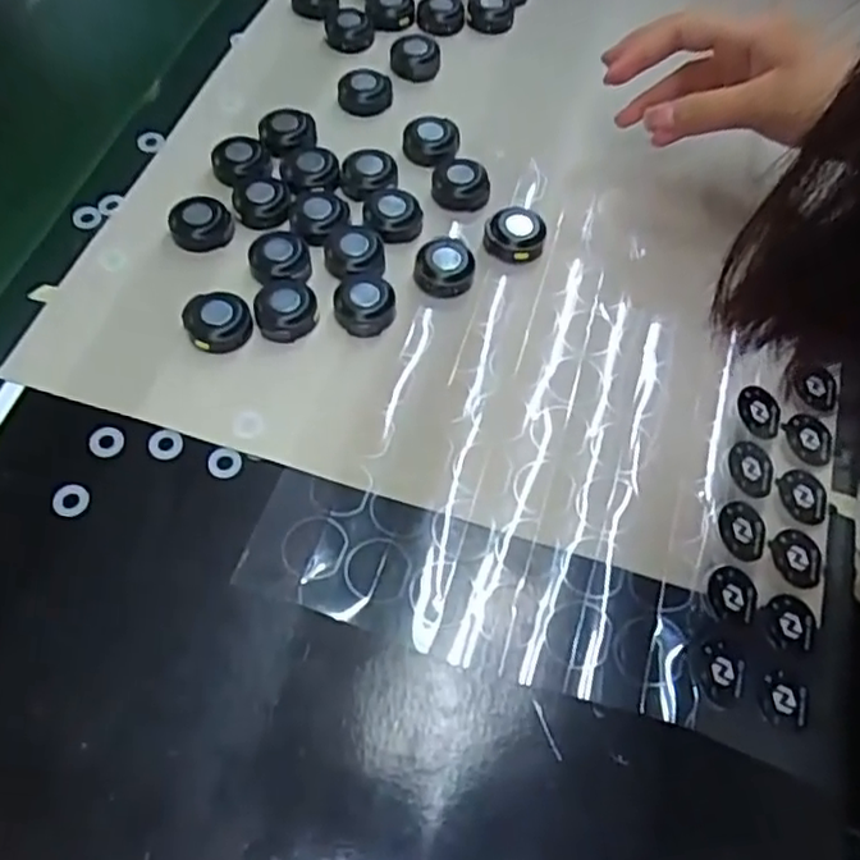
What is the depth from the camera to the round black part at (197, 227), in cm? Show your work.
Opposite edges: (168, 224), (234, 224)
Real size across the view ≈ 3.3 cm
Size in pixels = 234 − 168 = 66 px
Focal length ≈ 800 px
Distance = focal length × real size / size in pixels = 800 × 3.3 / 66 = 40.0 cm
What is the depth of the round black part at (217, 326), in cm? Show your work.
Opposite edges: (182, 322), (253, 322)
Real size across the view ≈ 3.3 cm
Size in pixels = 253 − 182 = 71 px
Distance = focal length × real size / size in pixels = 800 × 3.3 / 71 = 37.2 cm
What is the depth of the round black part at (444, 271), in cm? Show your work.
Opposite edges: (414, 267), (475, 267)
Real size across the view ≈ 3.0 cm
Size in pixels = 475 − 414 = 61 px
Distance = focal length × real size / size in pixels = 800 × 3.0 / 61 = 39.3 cm
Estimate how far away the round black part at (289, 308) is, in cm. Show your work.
Opposite edges: (254, 311), (317, 311)
Real size across the view ≈ 3.0 cm
Size in pixels = 317 − 254 = 63 px
Distance = focal length × real size / size in pixels = 800 × 3.0 / 63 = 38.1 cm
